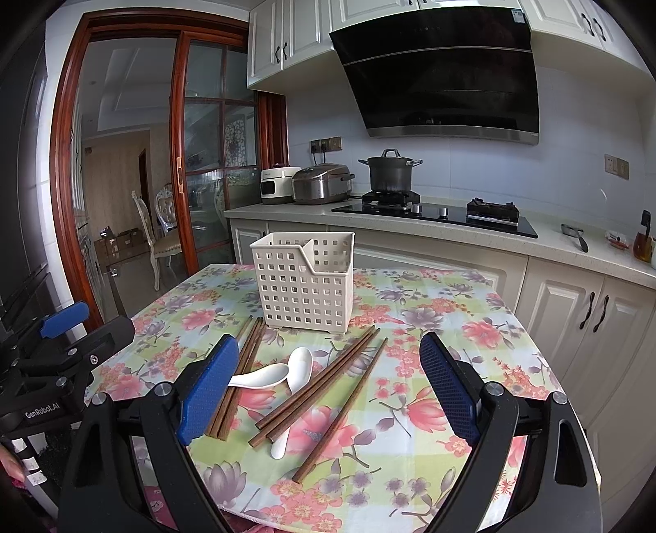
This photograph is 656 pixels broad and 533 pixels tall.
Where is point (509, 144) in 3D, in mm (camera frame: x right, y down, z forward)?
(874, -613, 886)

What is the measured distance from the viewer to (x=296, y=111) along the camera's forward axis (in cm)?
158.2

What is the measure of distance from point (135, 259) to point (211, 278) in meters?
4.325

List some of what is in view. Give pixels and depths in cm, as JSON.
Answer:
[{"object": "cream slotted utensil basket", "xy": [306, 280], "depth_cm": 37.5}, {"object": "floral cloth", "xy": [451, 328], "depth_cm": 39.2}]

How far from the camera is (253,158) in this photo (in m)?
1.698

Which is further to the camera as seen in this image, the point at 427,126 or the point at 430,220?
the point at 427,126

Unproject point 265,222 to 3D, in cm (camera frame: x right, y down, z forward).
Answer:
(-32.5, -24.9, 124.5)

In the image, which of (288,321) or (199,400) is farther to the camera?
(288,321)

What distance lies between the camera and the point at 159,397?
0.064 m

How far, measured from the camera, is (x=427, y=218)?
31.49 inches

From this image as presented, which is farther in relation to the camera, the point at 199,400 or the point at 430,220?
the point at 430,220

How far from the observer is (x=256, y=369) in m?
0.327

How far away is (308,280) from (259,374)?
0.499 ft

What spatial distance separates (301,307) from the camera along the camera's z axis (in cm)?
39.4

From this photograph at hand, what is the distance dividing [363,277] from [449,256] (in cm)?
33.1

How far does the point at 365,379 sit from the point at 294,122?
5.998 ft

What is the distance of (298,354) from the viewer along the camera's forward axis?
322 millimetres

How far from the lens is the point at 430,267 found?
2.624 ft
